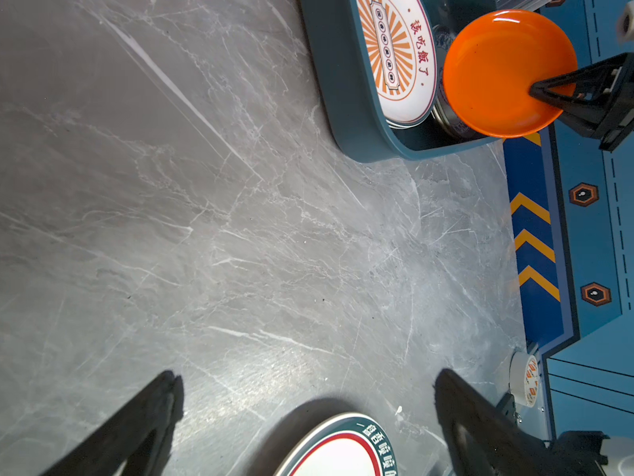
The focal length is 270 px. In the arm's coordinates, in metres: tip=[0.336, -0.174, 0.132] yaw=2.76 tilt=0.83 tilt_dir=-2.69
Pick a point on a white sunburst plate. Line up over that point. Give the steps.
White sunburst plate: at (395, 20)
Where the gripper would land: (204, 327)
Error right in the image ~ 0.194 m
Error up in the image ~ 0.302 m
Image right, in the arm's axes = (cos(yaw), sin(yaw)) = (cos(2.76), sin(2.76)) = (-0.928, 0.372)
Image up, in the arm's axes = (-sin(yaw), cos(yaw)) = (-0.372, -0.928)
Move = error right * image right + error up * image up = 0.194 * (-0.928, 0.372) + 0.302 * (-0.372, -0.928) = (-0.292, -0.208) m
Goal = tip + move = (0.336, -0.174) + (-0.292, -0.208) = (0.044, -0.382) m
Length of the move = sqrt((-0.292)**2 + (-0.208)**2) = 0.359 m
Lined up already (within 0.02 m)? 0.359 >= 0.02, so no
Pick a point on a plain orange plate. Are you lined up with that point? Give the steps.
Plain orange plate: at (511, 50)
Where the gripper would land: (204, 327)
Error right in the image ~ 0.332 m
Error up in the image ~ 0.287 m
Image right, in the arm's axes = (cos(yaw), sin(yaw)) = (cos(2.76), sin(2.76)) = (-0.928, 0.372)
Image up, in the arm's axes = (-sin(yaw), cos(yaw)) = (-0.372, -0.928)
Move = error right * image right + error up * image up = 0.332 * (-0.928, 0.372) + 0.287 * (-0.372, -0.928) = (-0.415, -0.143) m
Goal = tip + move = (0.336, -0.174) + (-0.415, -0.143) = (-0.079, -0.317) m
Length of the move = sqrt((-0.415)**2 + (-0.143)**2) = 0.439 m
Lined up (within 0.02 m)? 0.439 >= 0.02, so no
